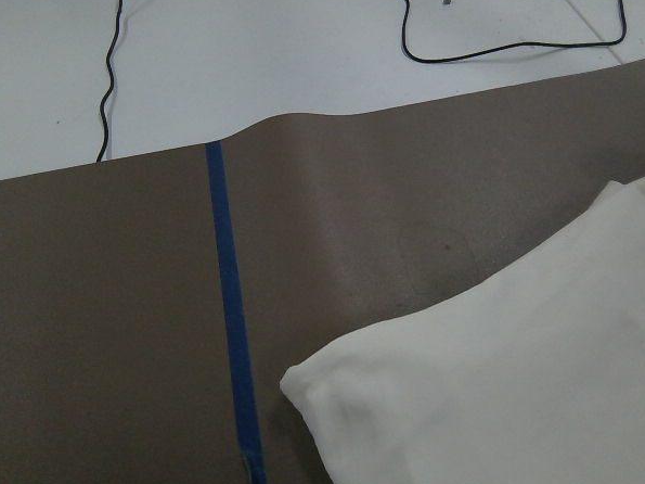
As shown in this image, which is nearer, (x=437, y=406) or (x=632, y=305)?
(x=437, y=406)

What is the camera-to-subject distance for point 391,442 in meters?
0.223

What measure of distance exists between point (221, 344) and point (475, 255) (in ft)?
0.468

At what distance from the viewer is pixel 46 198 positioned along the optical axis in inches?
12.44

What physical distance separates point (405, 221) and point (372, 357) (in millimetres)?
85

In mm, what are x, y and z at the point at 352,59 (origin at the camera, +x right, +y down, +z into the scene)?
(33, -196, 542)

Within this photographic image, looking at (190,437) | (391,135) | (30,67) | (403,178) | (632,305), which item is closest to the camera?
(190,437)

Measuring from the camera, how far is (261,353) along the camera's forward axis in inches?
9.83

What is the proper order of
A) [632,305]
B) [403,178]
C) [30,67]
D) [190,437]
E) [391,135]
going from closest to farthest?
[190,437]
[632,305]
[403,178]
[391,135]
[30,67]

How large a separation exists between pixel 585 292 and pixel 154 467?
22.5 centimetres

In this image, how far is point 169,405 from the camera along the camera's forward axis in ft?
0.781

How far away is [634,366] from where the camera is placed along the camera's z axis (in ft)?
0.771

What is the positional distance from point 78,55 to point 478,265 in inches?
20.34

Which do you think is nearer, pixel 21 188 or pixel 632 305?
pixel 632 305

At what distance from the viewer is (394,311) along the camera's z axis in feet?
0.847

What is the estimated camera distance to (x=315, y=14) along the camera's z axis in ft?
1.937

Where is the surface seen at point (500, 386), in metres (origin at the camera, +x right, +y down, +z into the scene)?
(0.083, 0.067, 0.233)

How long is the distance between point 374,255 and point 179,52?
40.6 cm

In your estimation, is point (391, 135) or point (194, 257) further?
point (391, 135)

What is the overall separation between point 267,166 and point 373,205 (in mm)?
73

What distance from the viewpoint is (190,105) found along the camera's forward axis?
514 millimetres

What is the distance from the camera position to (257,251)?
284mm

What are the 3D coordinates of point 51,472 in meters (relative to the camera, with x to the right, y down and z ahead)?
(-0.121, 0.103, 0.224)
